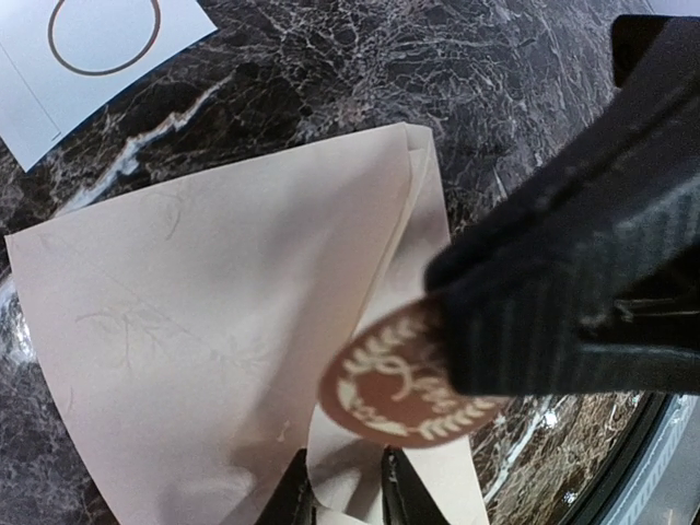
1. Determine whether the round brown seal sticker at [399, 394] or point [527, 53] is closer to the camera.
round brown seal sticker at [399, 394]
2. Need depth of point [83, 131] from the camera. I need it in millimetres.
76
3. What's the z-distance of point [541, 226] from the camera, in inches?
1.3
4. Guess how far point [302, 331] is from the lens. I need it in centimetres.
9.5
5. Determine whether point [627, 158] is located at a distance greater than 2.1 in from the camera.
no
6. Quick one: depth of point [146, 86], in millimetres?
83
